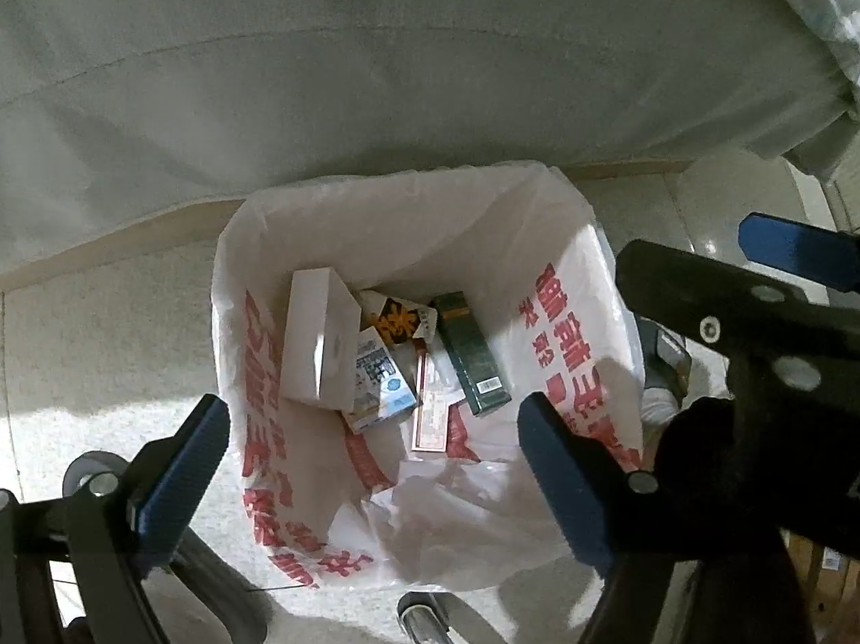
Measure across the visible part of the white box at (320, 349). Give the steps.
Physical size ≈ 9.8 cm
Edge pixels: (316, 406), (326, 267)
Size in the image = √((326 − 316)² + (406 − 267)²) = 139 px
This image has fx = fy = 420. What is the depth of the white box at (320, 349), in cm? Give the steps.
Distance from the camera = focal length × physical size / size in the image = 420 × 9.8 / 139 = 29.6 cm
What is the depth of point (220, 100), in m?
0.153
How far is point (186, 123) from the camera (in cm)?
16.2
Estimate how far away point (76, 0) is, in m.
0.079
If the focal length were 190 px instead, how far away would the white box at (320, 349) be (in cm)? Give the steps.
Distance from the camera = focal length × physical size / size in the image = 190 × 9.8 / 139 = 13.4 cm
